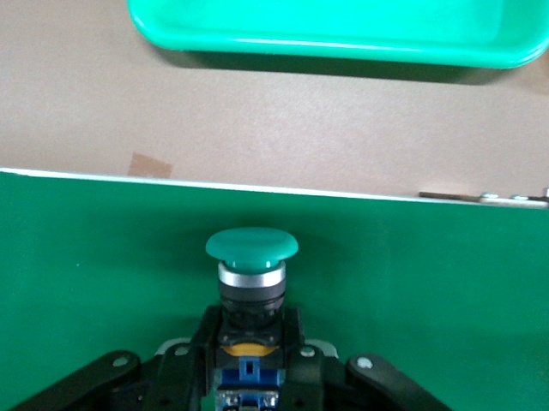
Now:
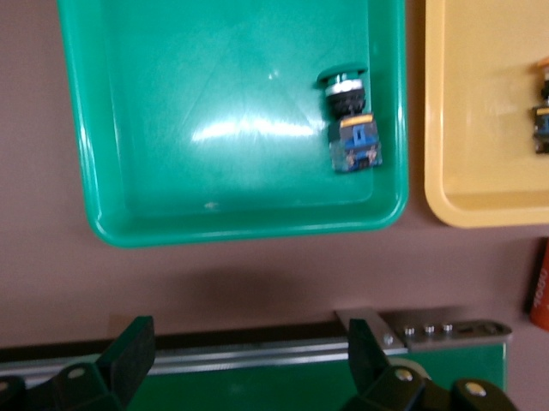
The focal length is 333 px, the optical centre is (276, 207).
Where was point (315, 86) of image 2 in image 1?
out of view
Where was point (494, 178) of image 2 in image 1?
out of view
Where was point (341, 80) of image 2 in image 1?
out of view
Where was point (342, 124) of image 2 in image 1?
out of view
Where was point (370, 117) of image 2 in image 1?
out of view
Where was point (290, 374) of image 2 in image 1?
[377, 215]
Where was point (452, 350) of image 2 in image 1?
out of view
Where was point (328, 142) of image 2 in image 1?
out of view
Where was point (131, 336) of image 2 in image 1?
on the gripper
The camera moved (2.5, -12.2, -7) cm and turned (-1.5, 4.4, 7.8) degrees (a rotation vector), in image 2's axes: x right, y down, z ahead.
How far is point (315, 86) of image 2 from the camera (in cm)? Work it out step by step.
Match in image 1: out of view, so can't triangulate
Depth ≈ 27.3 cm
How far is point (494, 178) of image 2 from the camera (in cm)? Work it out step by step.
Match in image 1: out of view, so can't triangulate
Depth ≈ 28.9 cm
